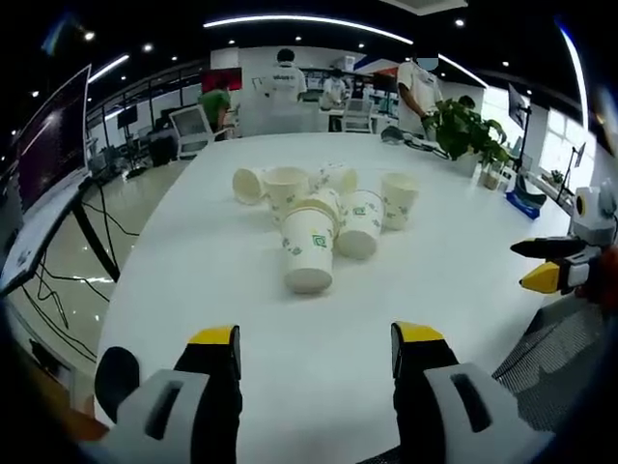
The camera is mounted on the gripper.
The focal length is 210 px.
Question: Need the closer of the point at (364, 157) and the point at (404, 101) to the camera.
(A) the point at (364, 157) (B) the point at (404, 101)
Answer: (A)

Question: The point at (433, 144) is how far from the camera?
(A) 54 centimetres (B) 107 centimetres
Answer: (B)

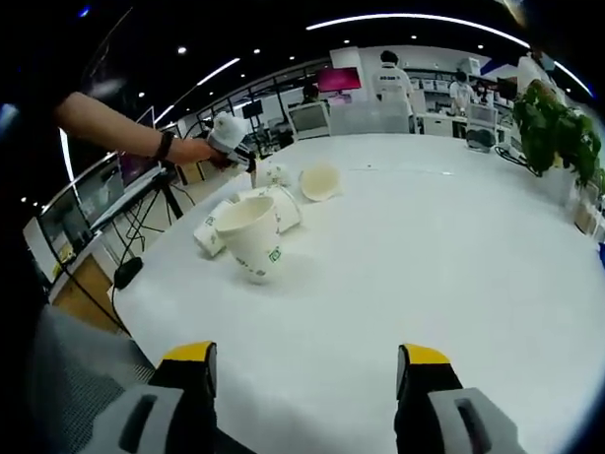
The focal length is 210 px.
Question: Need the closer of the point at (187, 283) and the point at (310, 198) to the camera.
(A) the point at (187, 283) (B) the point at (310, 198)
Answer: (A)

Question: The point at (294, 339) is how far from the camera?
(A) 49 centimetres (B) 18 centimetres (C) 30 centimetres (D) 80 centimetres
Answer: (B)

